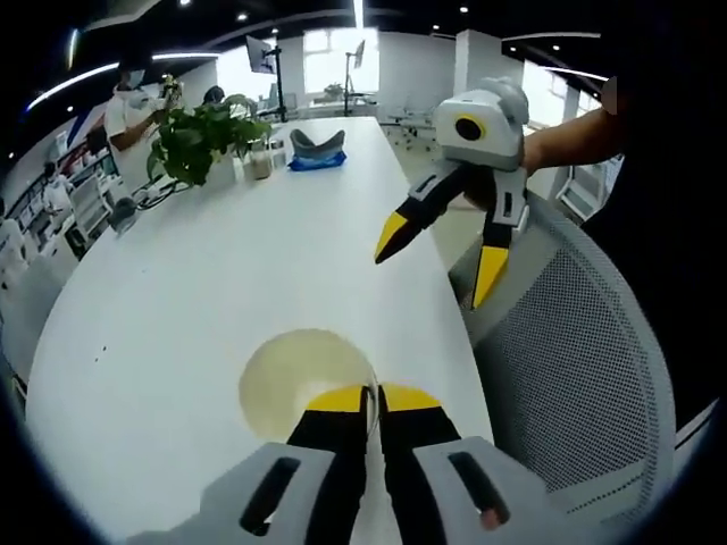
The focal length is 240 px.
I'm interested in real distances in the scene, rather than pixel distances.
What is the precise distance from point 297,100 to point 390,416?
553.3cm

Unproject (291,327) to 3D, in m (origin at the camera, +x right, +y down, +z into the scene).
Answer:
(-0.096, 0.071, 0.284)

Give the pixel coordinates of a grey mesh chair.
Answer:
(579, 375)

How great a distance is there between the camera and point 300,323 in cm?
29.0

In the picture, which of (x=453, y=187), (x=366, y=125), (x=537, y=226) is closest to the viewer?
(x=453, y=187)

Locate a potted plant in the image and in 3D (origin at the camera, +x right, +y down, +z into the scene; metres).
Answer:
(199, 136), at (-0.422, -0.335, 0.419)

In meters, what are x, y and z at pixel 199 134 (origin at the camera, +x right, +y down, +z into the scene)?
(-0.424, -0.342, 0.419)

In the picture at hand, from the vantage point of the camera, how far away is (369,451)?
0.182m

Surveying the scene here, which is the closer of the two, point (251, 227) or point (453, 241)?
point (251, 227)

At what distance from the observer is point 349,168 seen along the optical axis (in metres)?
0.670

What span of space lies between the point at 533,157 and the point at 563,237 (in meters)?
0.097

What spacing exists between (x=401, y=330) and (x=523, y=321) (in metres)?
0.156

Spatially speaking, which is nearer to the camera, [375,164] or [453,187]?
[453,187]

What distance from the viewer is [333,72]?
370.0 cm

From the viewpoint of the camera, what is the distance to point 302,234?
1.396 feet

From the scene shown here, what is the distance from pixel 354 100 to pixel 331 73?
86.01 inches

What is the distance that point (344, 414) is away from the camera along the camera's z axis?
81mm

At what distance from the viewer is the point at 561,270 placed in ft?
0.683

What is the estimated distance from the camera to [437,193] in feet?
0.707
